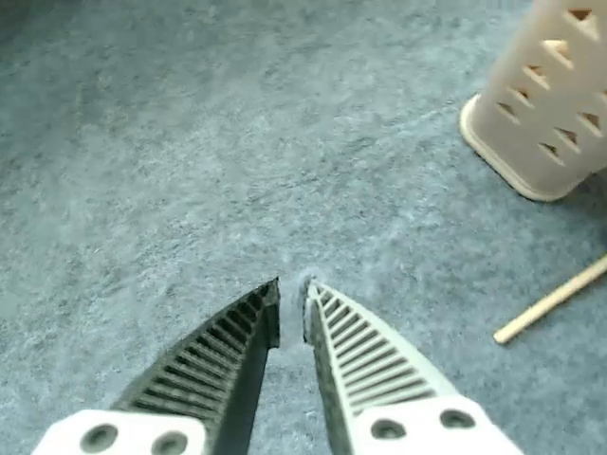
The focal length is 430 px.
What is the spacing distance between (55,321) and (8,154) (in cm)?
11.5

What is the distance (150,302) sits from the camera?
244 mm

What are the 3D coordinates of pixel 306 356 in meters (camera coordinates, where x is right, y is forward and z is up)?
(0.002, 0.227, -0.068)

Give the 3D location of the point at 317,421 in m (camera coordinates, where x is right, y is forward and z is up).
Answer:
(0.007, 0.221, -0.100)

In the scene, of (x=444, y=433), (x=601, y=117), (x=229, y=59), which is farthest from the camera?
(x=229, y=59)

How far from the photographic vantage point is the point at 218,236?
24.6 cm

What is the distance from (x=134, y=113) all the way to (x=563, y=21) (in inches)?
9.11

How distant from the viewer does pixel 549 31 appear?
0.498ft

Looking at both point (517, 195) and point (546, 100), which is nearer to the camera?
point (546, 100)

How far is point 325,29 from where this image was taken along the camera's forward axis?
0.867 feet

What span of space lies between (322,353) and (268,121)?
0.179m

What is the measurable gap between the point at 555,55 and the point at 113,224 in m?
0.236

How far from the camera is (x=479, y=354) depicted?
0.708ft

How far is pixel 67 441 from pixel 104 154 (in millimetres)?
229

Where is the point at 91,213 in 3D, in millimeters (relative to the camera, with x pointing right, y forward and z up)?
(-128, 260, 9)

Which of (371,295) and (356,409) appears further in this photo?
(371,295)

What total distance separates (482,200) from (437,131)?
4.6 cm

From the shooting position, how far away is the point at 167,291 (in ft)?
0.801

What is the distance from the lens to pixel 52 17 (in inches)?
11.62

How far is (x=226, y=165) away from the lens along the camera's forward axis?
0.254 meters

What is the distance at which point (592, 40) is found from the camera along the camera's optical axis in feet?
0.461

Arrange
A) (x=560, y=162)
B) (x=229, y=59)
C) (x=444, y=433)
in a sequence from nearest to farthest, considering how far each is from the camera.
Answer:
(x=444, y=433)
(x=560, y=162)
(x=229, y=59)
